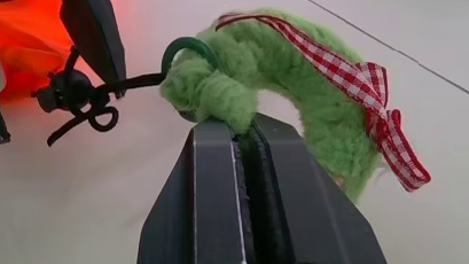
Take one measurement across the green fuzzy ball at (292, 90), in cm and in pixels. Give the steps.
True span ≈ 5.8 cm
Opposite edges: (198, 44), (414, 151)
Span in the image = √((414 − 198)² + (151 − 44)²) = 241 px
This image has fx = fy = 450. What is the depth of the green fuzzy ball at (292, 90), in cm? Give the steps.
Distance = focal length × true span / span in the image = 450 × 5.8 / 241 = 10.8 cm
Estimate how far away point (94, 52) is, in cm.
19.4
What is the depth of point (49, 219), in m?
0.175
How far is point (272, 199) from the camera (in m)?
0.067
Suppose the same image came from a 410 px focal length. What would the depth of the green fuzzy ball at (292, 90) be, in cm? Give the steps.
Distance = focal length × true span / span in the image = 410 × 5.8 / 241 = 9.9 cm
